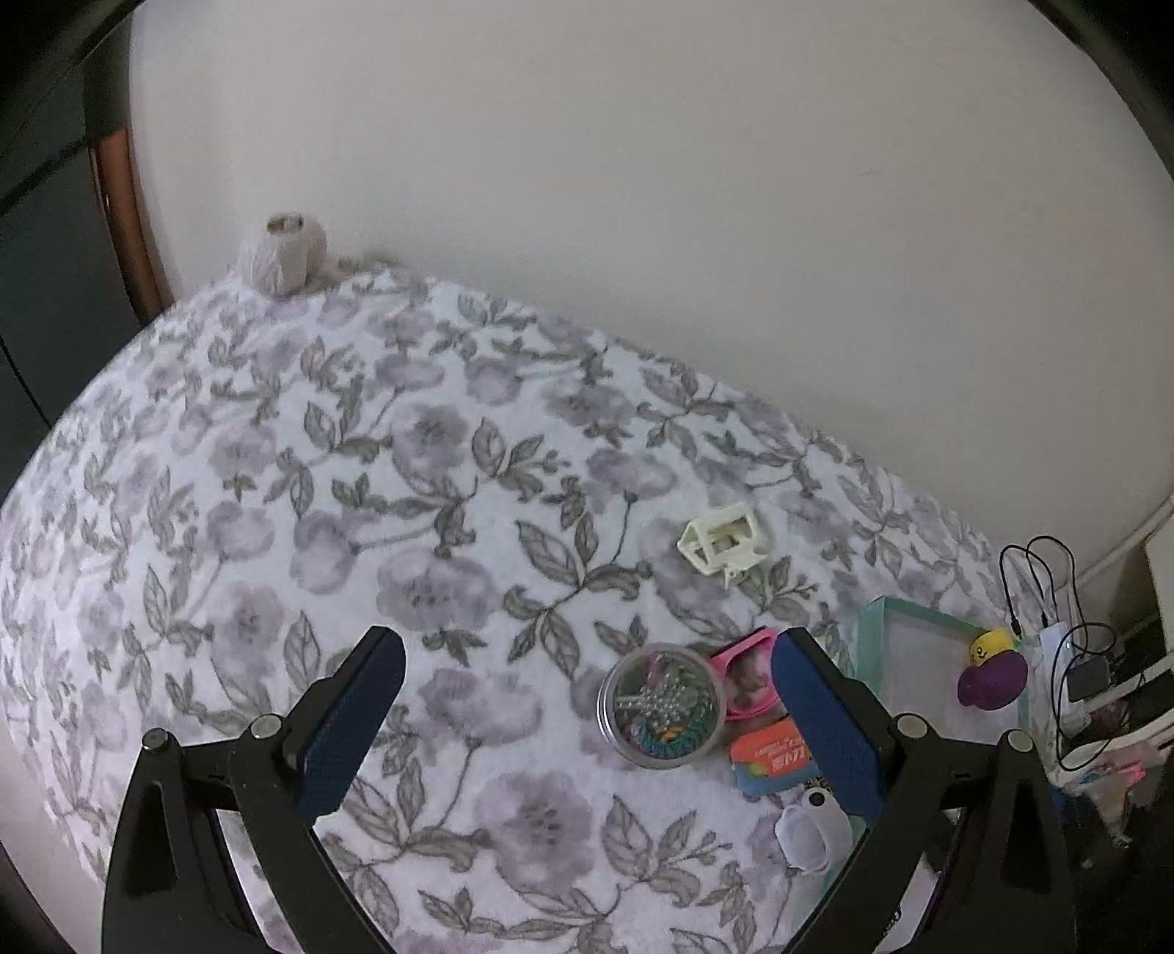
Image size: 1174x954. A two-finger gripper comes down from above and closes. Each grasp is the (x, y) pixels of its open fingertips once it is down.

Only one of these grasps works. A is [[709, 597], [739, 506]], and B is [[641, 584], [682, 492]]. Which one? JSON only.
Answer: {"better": "A", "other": "slips"}

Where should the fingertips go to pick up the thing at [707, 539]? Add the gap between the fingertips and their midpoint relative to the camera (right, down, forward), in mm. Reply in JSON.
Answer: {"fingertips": [[690, 505], [756, 599]], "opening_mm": 80, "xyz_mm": [93, 31, 295]}

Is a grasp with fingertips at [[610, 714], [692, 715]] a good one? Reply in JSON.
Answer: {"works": false, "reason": "too_narrow"}

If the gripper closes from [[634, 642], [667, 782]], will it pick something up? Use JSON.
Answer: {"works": true}

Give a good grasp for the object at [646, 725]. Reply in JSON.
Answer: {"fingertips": [[623, 641], [681, 780]]}

